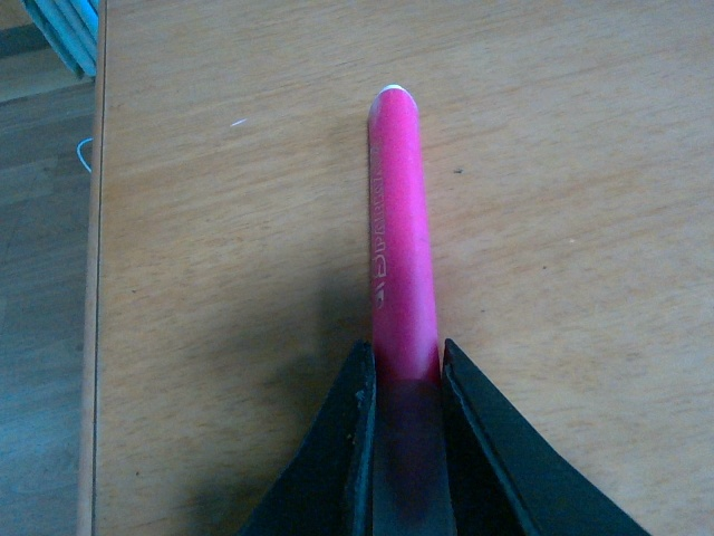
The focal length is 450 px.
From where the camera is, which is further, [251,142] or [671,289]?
[251,142]

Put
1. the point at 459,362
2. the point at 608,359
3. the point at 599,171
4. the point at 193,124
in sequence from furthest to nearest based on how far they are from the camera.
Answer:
the point at 193,124, the point at 599,171, the point at 608,359, the point at 459,362

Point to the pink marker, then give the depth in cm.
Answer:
(398, 222), 11.5 cm

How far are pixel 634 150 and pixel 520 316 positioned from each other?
0.075 m

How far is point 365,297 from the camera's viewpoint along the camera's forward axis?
12.2 cm

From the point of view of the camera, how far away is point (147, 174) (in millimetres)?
150

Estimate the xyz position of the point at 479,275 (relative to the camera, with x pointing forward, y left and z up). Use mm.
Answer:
(123, -34, 0)

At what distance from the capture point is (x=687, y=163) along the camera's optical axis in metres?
0.139

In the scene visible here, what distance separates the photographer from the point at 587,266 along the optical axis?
123mm

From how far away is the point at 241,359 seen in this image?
0.379ft

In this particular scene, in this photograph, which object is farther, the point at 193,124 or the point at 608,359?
the point at 193,124

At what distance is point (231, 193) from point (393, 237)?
0.061m

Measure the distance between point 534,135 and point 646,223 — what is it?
0.148ft

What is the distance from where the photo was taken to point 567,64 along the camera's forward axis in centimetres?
16.7

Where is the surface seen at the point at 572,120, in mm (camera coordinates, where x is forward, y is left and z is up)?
(152, -74, 53)

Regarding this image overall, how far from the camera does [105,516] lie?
0.322ft

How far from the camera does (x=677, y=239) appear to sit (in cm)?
12.5

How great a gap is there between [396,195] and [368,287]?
26 millimetres
